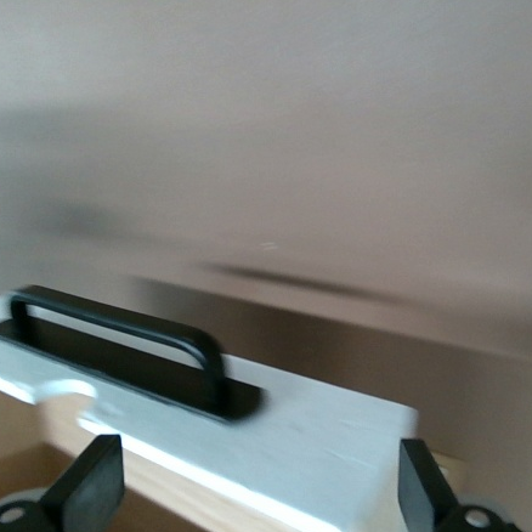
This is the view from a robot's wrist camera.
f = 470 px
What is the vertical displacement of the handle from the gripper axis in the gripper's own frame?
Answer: up by 25 mm
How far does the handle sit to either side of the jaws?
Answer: left by 44 mm
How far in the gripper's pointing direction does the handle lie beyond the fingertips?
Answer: 61 mm
